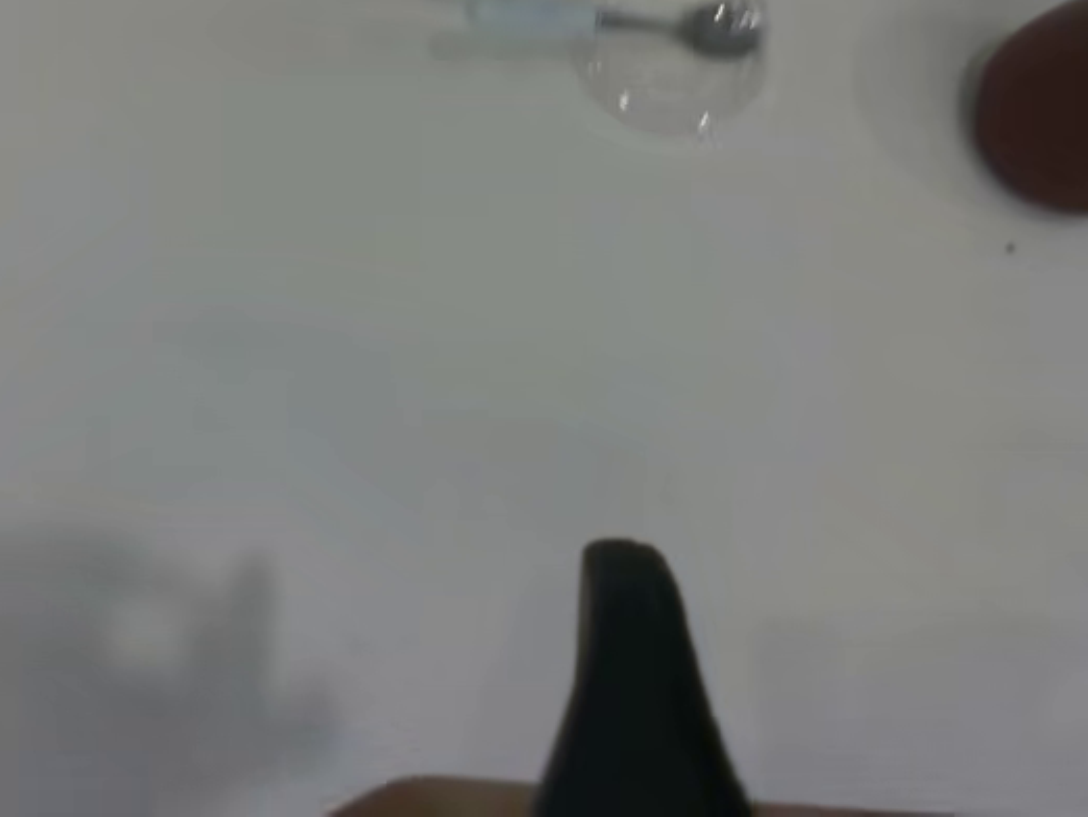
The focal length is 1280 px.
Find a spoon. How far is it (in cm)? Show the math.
Position in the image: (723, 28)
Edges: (470, 23), (764, 29)
Apparent size = √((764 - 470)² + (29 - 23)²) = 294 px
Actual size ≈ 12.8 cm
Distance = focal length · actual size / apparent size = 1280 · 12.8 / 294 = 55.7 cm
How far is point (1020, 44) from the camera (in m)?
0.551
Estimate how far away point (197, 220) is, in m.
0.475
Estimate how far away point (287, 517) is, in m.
0.463
